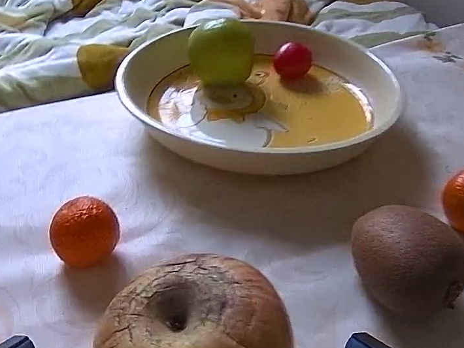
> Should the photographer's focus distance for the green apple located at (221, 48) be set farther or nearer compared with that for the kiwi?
farther
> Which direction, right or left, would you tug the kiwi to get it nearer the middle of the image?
left
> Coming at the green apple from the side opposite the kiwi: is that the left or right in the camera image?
left
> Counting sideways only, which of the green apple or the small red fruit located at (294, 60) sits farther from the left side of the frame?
the small red fruit
